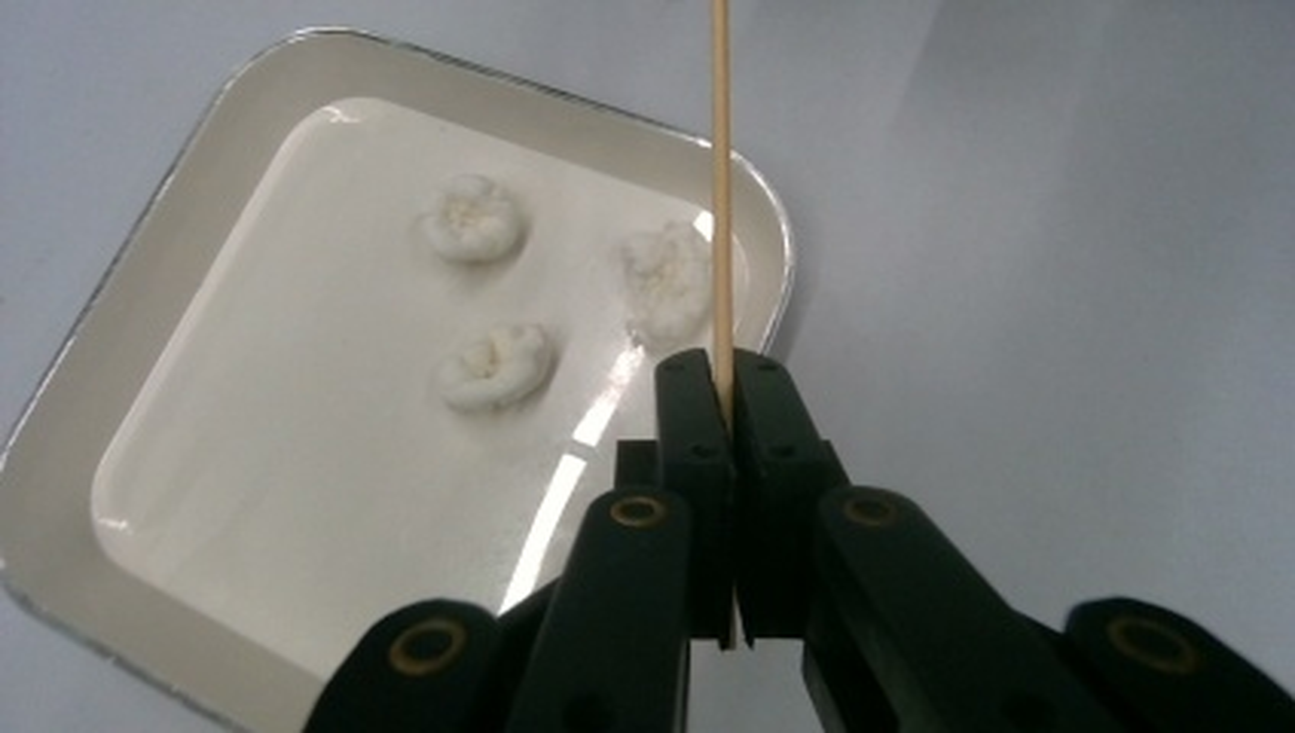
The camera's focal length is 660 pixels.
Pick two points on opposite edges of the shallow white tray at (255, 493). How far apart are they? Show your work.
True size ≈ 14.9 cm
Edges: (177, 690), (537, 90)
Apparent size = √((537 − 177)² + (690 − 90)²) = 700 px
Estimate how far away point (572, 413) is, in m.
0.15
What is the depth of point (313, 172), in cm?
17.4
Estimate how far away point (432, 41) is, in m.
0.18
